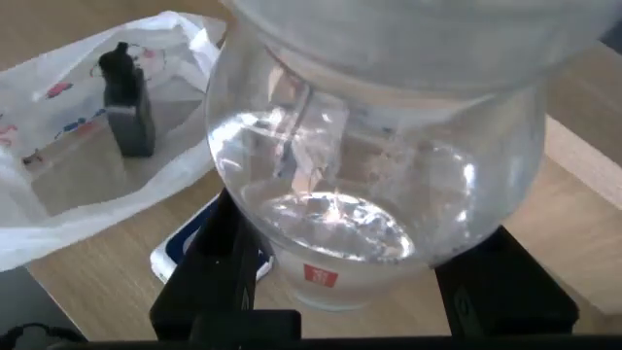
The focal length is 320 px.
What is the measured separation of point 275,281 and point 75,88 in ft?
1.069

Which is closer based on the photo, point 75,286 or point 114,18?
point 75,286

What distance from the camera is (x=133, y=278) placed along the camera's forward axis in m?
0.339

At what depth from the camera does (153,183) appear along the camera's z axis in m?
0.337

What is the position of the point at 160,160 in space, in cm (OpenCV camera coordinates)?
(-19.1, -1.7, 40.7)

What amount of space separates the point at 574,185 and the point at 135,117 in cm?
54.1

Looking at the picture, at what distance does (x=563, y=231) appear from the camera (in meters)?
0.454

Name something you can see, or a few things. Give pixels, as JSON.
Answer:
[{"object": "scanner", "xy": [179, 255]}, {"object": "clear bottle", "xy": [369, 146]}]

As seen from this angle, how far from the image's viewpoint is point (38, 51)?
44.8cm

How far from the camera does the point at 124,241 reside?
0.354m

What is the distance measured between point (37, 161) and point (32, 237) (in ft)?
0.429

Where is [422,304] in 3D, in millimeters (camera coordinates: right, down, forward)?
(145, 169, 410)

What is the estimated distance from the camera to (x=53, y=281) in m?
0.320

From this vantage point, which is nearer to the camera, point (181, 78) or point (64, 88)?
point (64, 88)

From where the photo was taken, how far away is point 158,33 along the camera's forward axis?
38.0cm

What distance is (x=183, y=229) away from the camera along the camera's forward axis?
318 millimetres

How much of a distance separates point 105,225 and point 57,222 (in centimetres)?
4.0

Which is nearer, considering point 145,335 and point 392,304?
point 145,335
